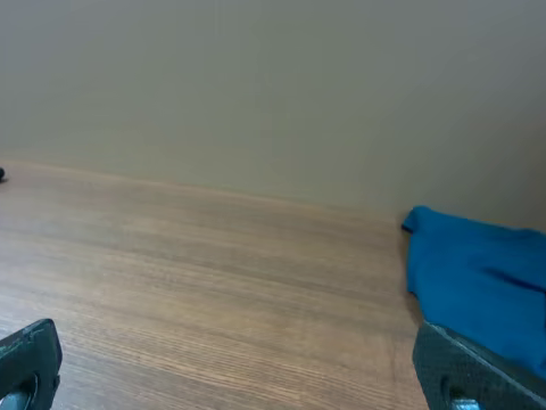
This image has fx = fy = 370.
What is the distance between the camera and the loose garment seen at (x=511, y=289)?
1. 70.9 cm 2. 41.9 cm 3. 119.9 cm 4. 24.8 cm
2

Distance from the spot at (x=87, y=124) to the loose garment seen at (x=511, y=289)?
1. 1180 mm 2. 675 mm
2

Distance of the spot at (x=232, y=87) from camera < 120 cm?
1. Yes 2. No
1

